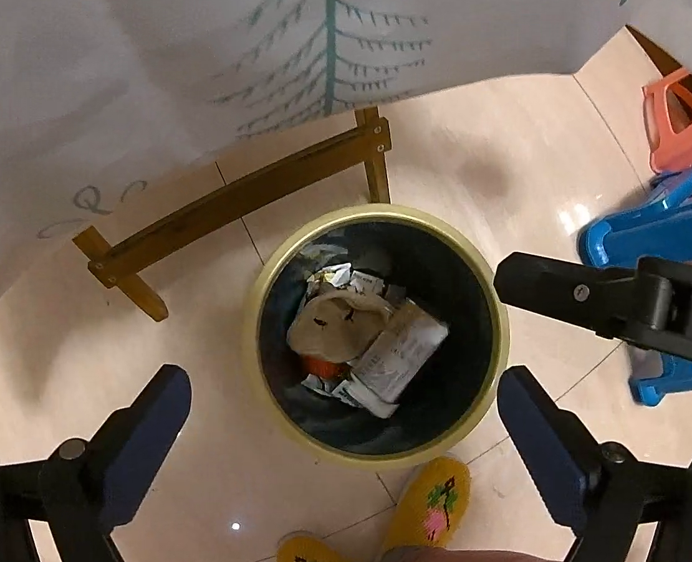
Can you tell how far the silvery carton at pixel (401, 356) is from the camera? Tell me briefly.
43.2 centimetres or so.
does the trash can at pixel (497, 353) sit further than 10 centimetres away from the lens
Write 1 for yes and 0 for no.
1
distance from camera to the wooden frame leg at pixel (242, 210)? Tell me briefly.
It's 43.3 centimetres away.
Check: the spot at (548, 434) nearer than 20 centimetres to camera? Write 1 for yes and 0 for no.
1
Which is further into the scene, the brown pulp tray at pixel (335, 331) or the tiled floor at pixel (497, 141)? Tell me briefly.
The tiled floor, I'd say.
Need depth of the spot at (367, 232) from the camera. Tell me briefly.
Approximately 39.3 centimetres.
